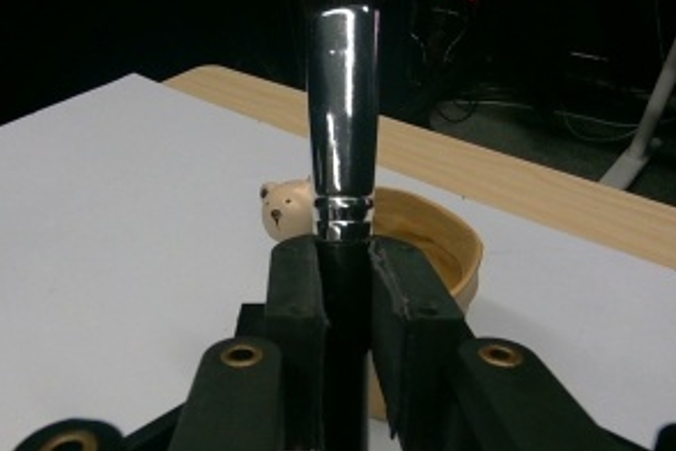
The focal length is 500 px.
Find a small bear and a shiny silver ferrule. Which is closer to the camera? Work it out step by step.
Small bear: pixel (288, 196), depth ≈ 18.2 cm
Shiny silver ferrule: pixel (343, 83), depth ≈ 8.4 cm
Depths: 8.4 < 18.2
Closer to the camera: shiny silver ferrule
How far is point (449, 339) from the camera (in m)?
0.070
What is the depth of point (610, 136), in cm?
161.8
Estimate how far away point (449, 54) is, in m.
1.808
